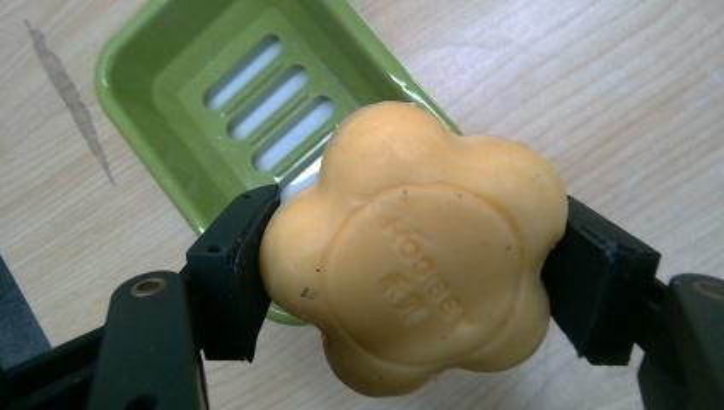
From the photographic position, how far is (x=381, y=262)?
6.7cm

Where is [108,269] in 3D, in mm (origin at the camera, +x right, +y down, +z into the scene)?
(-122, 31, 177)

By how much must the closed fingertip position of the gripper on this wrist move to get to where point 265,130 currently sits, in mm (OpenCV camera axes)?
(-51, -34, 47)

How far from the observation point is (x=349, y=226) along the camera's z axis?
0.067 metres

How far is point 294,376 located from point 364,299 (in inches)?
4.58

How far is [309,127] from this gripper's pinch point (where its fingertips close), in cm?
6.5

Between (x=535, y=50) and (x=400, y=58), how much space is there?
55 mm

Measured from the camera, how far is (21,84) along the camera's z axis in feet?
0.603

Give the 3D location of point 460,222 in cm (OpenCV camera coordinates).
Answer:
(1.7, 0.3, 6.6)

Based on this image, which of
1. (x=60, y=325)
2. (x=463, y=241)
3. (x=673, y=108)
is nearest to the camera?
(x=463, y=241)

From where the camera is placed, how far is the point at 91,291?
0.179 metres

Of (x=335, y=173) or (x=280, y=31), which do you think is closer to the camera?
(x=335, y=173)

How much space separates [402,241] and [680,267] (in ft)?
0.466

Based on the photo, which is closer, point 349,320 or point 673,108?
point 349,320

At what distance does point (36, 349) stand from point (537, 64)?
0.272 meters

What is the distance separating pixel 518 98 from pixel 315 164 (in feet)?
0.291

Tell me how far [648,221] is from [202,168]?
181mm

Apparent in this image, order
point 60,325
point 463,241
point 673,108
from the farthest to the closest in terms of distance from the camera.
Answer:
point 60,325
point 673,108
point 463,241

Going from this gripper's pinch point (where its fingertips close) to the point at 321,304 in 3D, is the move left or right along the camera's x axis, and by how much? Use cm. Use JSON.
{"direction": "left", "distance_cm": 1.7}

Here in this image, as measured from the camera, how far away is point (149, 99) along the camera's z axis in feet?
0.504

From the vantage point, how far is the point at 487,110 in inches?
6.07

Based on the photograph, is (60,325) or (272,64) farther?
(60,325)

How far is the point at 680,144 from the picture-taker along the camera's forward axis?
5.68 inches

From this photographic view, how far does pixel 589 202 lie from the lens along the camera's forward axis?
149 millimetres

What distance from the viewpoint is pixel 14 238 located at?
18.5 centimetres

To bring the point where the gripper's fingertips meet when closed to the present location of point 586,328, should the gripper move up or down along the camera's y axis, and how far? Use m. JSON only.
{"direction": "down", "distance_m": 0.023}

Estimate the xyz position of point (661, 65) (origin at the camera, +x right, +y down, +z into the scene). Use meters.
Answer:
(0.118, -0.055, 0.145)
